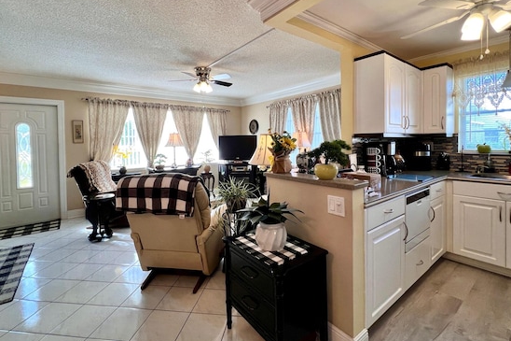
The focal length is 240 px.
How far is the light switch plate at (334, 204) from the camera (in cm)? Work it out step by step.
Edges: (336, 196), (336, 215)
Physical size ~ 12.2 cm
Size in pixels = 215 - 196 = 19 px
Distance from the camera = focal length * physical size / size in pixels = 240 * 12.2 / 19 = 154.1 cm
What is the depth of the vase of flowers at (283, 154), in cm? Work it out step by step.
Edges: (284, 131), (284, 173)
Physical size ~ 34.7 cm
Size in pixels = 173 - 131 = 42 px
Distance from the camera = focal length * physical size / size in pixels = 240 * 34.7 / 42 = 198.3 cm
